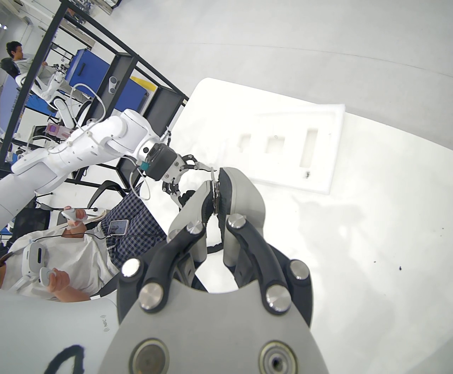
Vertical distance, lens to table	18 inches
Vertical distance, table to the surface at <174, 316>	16 inches
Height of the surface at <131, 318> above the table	16 inches
